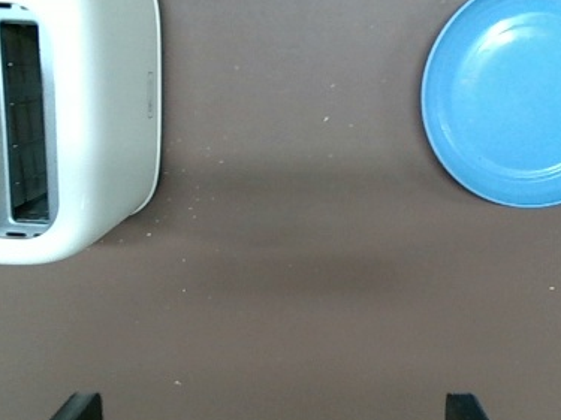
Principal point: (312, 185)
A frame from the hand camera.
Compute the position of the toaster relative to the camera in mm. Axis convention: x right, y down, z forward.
-156, -106, 351
